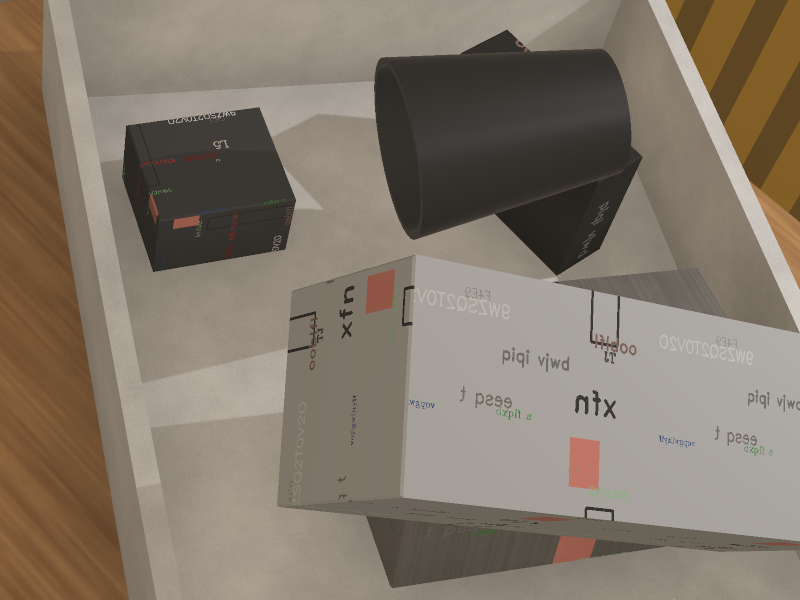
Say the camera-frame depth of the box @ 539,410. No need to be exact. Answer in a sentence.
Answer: I'd say 0.52 m.
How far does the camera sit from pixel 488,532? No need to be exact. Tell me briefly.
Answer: Somewhere near 0.64 m.
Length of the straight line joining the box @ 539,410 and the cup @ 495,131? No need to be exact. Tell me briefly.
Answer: Approximately 0.18 m.
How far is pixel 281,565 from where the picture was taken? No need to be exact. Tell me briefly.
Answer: Around 0.67 m.
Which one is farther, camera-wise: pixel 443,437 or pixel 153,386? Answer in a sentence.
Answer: Pixel 153,386 is further away.
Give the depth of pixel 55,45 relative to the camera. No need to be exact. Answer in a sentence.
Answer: Pixel 55,45 sits about 0.72 m away.
